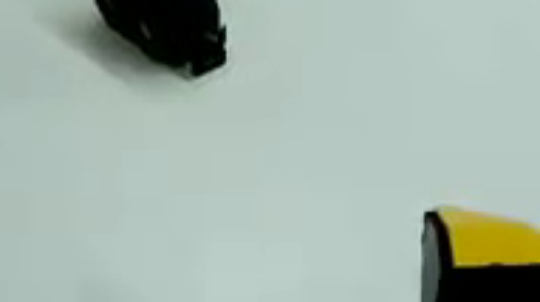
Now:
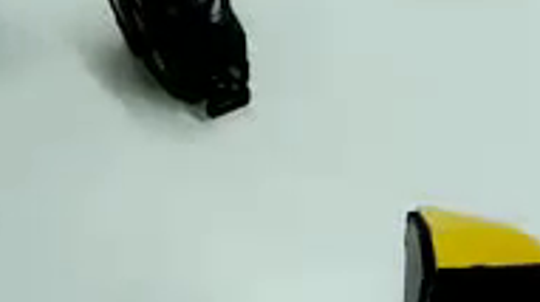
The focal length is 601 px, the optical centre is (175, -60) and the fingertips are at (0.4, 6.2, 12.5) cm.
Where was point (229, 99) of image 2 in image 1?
[210, 59]
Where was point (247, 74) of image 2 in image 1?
[223, 39]
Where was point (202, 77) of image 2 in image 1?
[184, 42]
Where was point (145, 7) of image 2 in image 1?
out of view
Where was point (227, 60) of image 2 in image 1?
[204, 27]
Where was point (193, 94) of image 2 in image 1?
[178, 58]
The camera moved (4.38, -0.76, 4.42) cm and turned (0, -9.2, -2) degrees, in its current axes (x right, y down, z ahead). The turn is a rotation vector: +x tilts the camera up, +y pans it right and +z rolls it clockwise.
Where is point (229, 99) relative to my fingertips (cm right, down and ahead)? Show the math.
Match in image 1: (210, 59)
Lens distortion: small
Corrected for the turn = (210, 59) rotated by (0, 9.2, 2) degrees = (304, 65)
Disparity in x = 304 - 229 = 75 px
Pixels from centre = 304 - 175 = 129 px
Depth = (focal length · move right - pixels from centre · move ahead) / disparity = (601 · 4.38 - 129 · 4.42) / 75 = (2632.38 - 570.18) / 75 = 2062.2 / 75 = 27.5 cm
Right of the camera ≈ 2.5 cm
Down from the camera ≈ 7.5 cm
Offset = (right, down, depth) - fingertips = (2.5, 7.5, 27.5) - (0.4, 6.2, 12.5) = (2.1, 1.3, 15.0) cm
Between the fingers? no
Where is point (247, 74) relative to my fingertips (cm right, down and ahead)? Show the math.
Match in image 1: (223, 39)
Lens distortion: small
Corrected for the turn = (223, 39) rotated by (0, 9.2, 2) degrees = (319, 45)
Disparity in x = 319 - 247 = 72 px
Pixels from centre = 319 - 175 = 144 px
Depth = (focal length · move right - pixels from centre · move ahead) / disparity = (601 · 4.38 - 144 · 4.42) / 72 = (2632.38 - 636.48) / 72 = 1995.9 / 72 = 27.7 cm
Right of the camera ≈ 3.4 cm
Down from the camera ≈ 6.3 cm
Offset = (right, down, depth) - fingertips = (3.4, 6.3, 27.7) - (0.4, 6.2, 12.5) = (3.0, 0.1, 15.2) cm
Between the fingers? no
